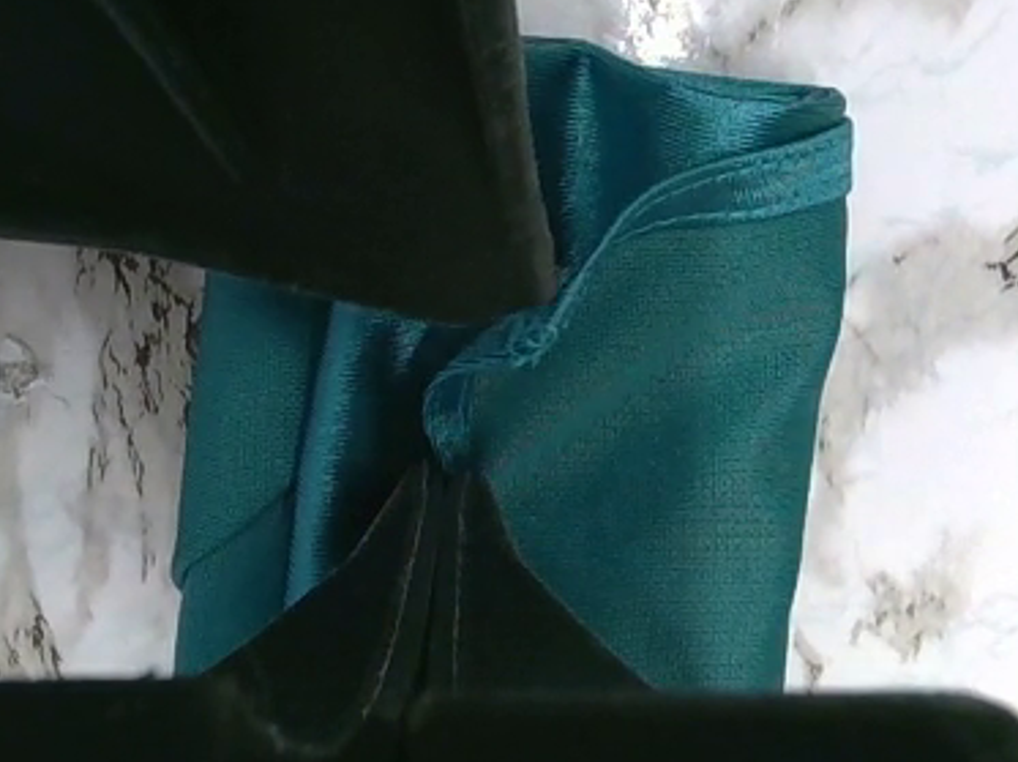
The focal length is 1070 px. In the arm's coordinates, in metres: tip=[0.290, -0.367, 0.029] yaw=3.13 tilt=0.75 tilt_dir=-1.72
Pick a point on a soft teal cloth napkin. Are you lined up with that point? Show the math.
Soft teal cloth napkin: at (634, 416)
Spot straight below the gripper: (447, 479)
Gap right in the image ≈ 0.028 m
Gap up in the image ≈ 0.009 m
Image right, in the arm's axes = (cos(yaw), sin(yaw)) = (cos(3.13), sin(3.13)) = (-1.000, 0.012)
Image up, in the arm's axes = (-sin(yaw), cos(yaw)) = (-0.012, -1.000)
Move = gap right × image right + gap up × image up = 0.028 × (-1.000, 0.012) + 0.009 × (-0.012, -1.000) = (-0.028, -0.009) m
Target = tip + move = (0.290, -0.367) + (-0.028, -0.009) = (0.262, -0.376) m
Length of the move = √((-0.028)² + (-0.009)²) = 0.029 m
Lined up (within 0.02 m)? 0.029 ≥ 0.02, so no
